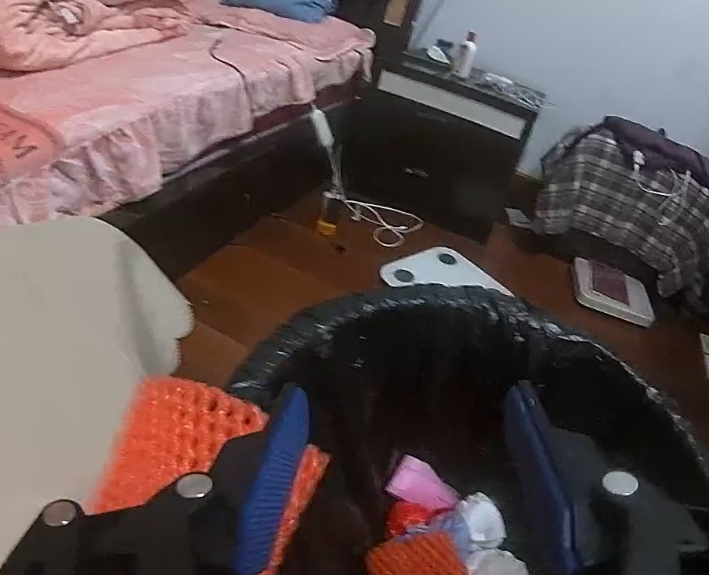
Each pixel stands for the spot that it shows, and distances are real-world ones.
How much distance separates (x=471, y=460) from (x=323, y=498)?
157mm

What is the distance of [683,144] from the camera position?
4.453ft

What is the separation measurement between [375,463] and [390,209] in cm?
124.4

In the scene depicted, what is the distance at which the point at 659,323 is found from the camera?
4.277 ft

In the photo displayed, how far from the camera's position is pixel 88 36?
34.64 inches

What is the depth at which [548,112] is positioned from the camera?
152.0 centimetres

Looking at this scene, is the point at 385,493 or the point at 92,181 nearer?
the point at 385,493

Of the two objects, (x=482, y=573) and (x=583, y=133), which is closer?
(x=482, y=573)

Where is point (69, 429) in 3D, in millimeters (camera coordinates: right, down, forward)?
(-163, 80, 228)

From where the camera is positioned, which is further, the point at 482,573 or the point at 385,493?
the point at 385,493

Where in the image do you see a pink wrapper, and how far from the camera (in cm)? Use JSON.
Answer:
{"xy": [420, 479], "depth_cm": 40.4}

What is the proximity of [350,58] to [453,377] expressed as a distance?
1339 millimetres

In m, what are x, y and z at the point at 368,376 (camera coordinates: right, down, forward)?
(0.009, 0.062, 0.332)

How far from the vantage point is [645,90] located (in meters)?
1.332

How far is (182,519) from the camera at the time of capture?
0.071 metres

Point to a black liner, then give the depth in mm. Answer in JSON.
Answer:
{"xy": [408, 307], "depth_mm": 331}

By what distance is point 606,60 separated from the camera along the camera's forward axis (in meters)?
1.343

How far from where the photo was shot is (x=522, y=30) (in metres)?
1.415

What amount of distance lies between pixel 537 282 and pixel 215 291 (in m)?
0.921
